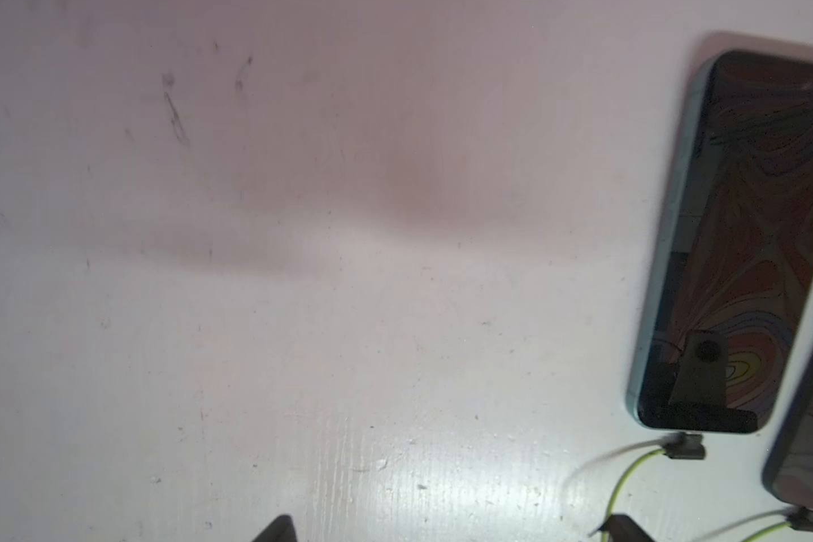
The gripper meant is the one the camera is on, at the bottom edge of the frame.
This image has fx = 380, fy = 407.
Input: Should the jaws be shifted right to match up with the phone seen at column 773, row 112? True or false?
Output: True
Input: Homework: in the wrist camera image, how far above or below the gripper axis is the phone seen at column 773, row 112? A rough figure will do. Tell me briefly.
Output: Just 0.09 metres up.
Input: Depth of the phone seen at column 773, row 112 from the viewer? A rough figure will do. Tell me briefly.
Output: Roughly 0.15 metres.
